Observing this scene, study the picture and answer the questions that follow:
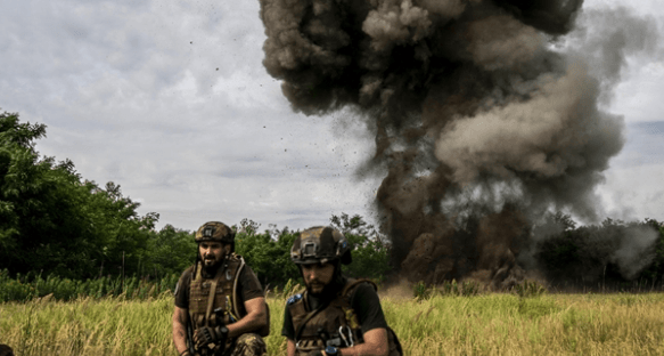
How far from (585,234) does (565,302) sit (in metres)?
25.1

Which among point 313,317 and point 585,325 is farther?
point 585,325

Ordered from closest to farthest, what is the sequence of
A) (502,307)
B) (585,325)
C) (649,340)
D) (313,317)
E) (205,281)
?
(313,317), (205,281), (649,340), (585,325), (502,307)

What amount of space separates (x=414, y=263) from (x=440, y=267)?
1493 mm

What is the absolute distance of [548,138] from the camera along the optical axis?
3071 centimetres

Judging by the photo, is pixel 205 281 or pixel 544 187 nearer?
pixel 205 281

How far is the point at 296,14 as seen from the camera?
1293 inches

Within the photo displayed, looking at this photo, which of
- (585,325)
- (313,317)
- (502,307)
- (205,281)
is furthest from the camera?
(502,307)

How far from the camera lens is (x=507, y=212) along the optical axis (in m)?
34.5

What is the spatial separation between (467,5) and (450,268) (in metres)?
15.4

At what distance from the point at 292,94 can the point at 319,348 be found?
32.8m

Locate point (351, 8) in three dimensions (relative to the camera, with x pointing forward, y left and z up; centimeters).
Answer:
(3463, -112, 1004)

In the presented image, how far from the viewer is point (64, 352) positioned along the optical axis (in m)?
5.19

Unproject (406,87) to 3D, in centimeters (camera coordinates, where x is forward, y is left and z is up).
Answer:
(3636, -454, 560)

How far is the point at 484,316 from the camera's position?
33.0 feet

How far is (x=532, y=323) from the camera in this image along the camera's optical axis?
9.18 m

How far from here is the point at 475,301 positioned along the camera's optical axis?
43.8 feet

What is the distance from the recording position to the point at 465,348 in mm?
6443

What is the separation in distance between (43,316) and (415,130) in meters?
31.3

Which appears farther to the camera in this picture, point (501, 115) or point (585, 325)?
point (501, 115)

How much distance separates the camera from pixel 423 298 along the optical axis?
16072mm

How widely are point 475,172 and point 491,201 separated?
301 cm

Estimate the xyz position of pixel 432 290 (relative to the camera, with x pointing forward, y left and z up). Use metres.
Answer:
(18.67, -3.14, -3.53)
